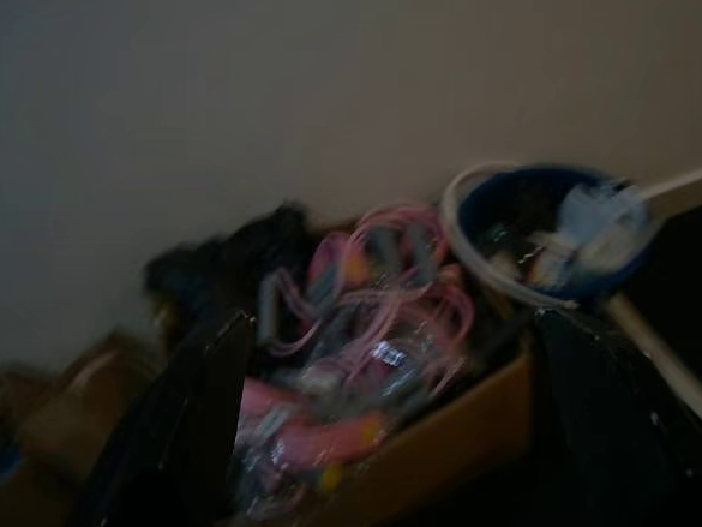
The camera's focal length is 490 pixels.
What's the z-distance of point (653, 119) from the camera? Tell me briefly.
The estimated depth of point (653, 119) from the camera is 0.927 metres.
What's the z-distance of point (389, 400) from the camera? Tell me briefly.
The estimated depth of point (389, 400) from the camera is 0.655 metres.
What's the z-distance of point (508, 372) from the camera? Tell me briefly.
The estimated depth of point (508, 372) from the camera is 0.647 metres.
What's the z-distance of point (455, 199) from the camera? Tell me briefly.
The estimated depth of point (455, 199) from the camera is 0.865 metres.
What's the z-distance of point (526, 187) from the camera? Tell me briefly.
The estimated depth of point (526, 187) from the camera is 0.878 metres.
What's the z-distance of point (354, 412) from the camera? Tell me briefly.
The estimated depth of point (354, 412) from the camera is 0.649 metres.
